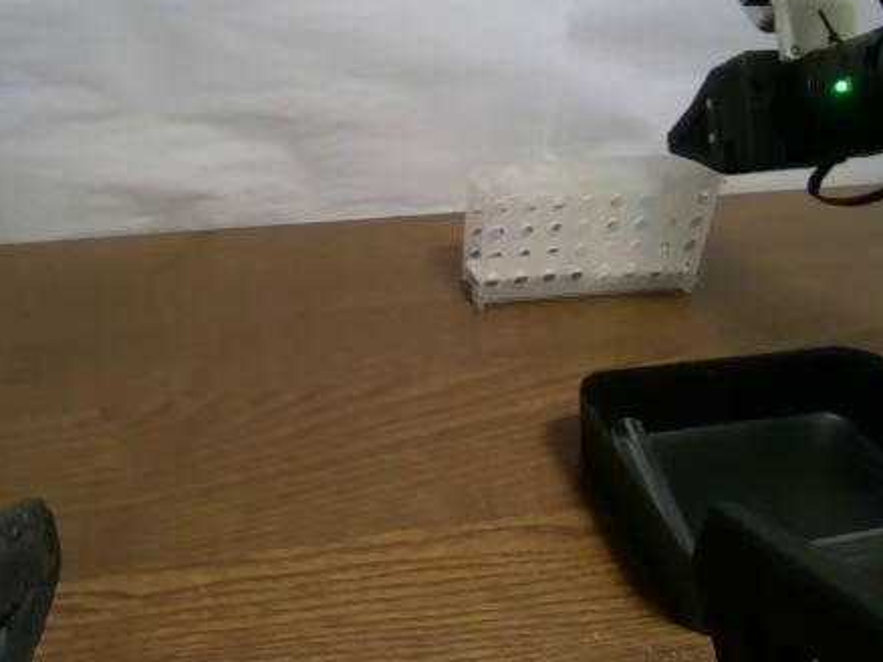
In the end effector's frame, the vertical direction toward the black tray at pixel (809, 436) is down.
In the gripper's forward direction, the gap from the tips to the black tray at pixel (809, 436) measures 9.1 in.
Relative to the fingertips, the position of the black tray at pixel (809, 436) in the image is higher.
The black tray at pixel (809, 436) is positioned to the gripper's right.
